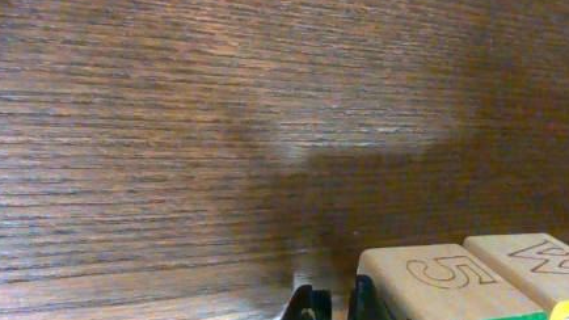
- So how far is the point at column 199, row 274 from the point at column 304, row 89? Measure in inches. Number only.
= 2
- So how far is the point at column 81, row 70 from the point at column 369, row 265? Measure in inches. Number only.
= 3
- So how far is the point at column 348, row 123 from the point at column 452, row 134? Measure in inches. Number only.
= 1
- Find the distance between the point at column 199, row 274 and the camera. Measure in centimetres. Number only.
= 10
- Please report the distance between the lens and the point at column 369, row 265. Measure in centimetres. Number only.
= 10
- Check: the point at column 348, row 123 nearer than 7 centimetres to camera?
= No.
